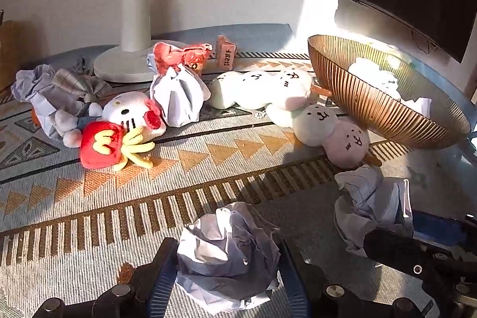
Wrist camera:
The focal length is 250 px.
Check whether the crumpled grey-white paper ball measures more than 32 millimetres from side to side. yes
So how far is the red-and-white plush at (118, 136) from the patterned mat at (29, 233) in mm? 102
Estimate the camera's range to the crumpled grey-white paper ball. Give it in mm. 101
